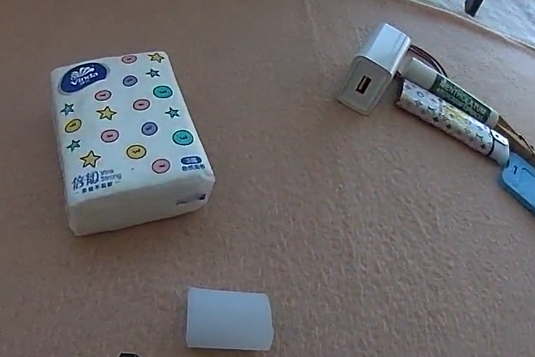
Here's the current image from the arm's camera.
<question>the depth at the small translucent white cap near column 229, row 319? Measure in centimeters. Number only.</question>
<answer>15.3</answer>
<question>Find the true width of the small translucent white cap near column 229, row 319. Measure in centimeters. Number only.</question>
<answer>2.1</answer>
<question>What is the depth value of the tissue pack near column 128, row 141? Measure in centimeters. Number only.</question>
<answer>15.5</answer>
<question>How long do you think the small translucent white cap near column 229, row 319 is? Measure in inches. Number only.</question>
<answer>1.2</answer>
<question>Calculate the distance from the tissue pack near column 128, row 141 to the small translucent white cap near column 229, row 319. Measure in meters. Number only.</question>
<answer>0.075</answer>
